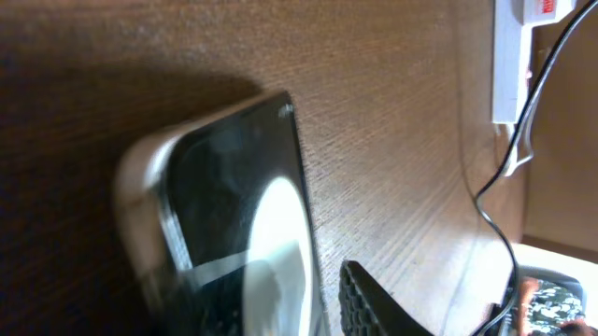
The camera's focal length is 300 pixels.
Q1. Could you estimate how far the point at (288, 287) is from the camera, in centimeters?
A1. 9.8cm

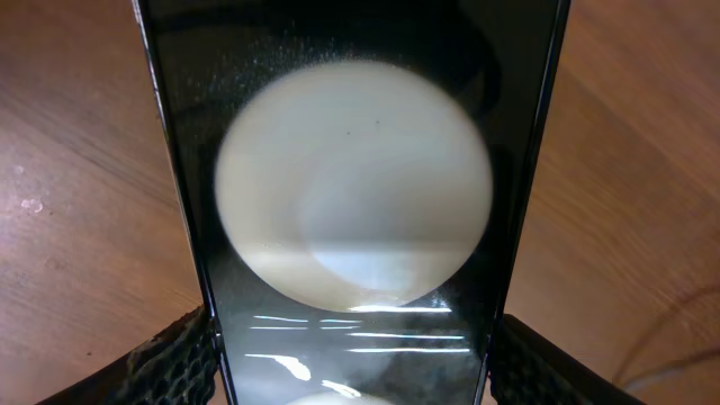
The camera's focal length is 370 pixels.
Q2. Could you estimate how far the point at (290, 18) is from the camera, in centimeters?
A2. 6.9cm

